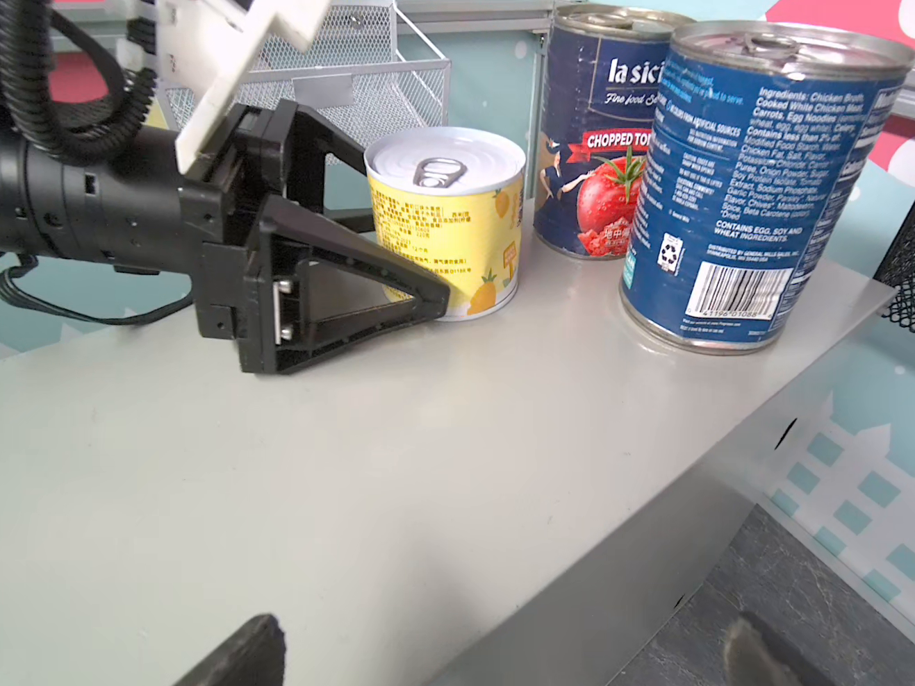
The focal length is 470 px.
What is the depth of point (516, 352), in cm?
21.9
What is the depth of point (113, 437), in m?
0.173
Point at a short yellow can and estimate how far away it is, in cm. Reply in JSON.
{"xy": [442, 175], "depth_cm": 20.5}
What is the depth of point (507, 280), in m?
0.237
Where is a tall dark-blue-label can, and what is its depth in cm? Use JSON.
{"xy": [776, 96], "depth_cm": 15.4}
